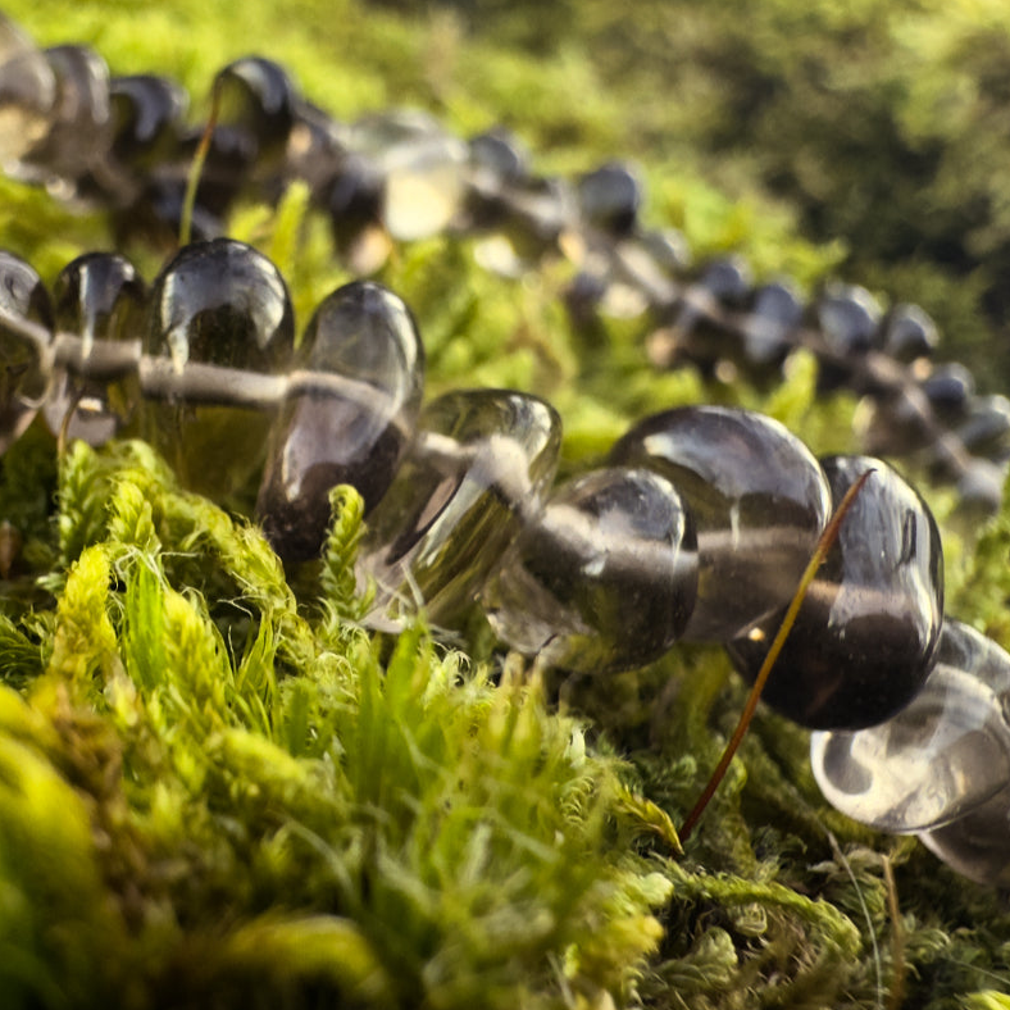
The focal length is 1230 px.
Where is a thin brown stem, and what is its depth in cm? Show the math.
Pixel: (773, 651)
Edges: (683, 840), (869, 469)
Size in pixels = sqrt((869 - 683)^2 + (840 - 469)^2) = 415 px
True size: about 1.2 cm
Distance = focal length * true size / size in pixels = 1230 * 1.2 / 415 = 3.6 cm
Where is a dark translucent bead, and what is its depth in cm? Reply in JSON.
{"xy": [341, 415], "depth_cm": 3.6}
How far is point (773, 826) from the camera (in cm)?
3.7
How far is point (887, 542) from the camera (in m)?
0.035
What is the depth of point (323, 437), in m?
0.036
